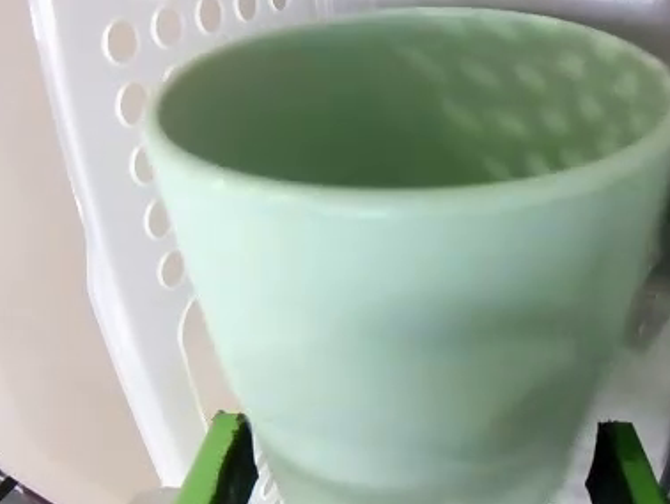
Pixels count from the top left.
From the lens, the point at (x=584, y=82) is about 9.6 centimeters away.
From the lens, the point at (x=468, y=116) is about 11.1 centimeters away.
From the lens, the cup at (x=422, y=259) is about 6.3 centimeters away.
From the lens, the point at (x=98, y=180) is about 11.3 centimeters away.
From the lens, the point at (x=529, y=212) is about 6.1 centimeters away.
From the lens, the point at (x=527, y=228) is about 6.2 centimeters away.
